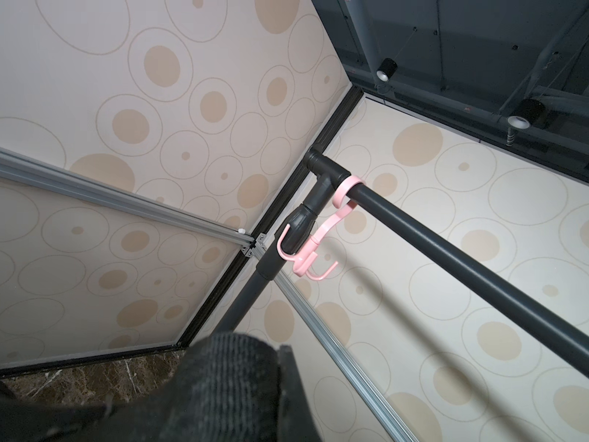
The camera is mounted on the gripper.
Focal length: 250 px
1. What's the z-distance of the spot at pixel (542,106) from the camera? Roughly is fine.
Approx. 2.00 metres.
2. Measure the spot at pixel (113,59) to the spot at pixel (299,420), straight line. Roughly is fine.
Approx. 0.48 metres.
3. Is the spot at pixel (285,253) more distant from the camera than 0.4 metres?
No.
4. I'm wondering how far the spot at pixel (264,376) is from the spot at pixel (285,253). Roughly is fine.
Approx. 0.20 metres.
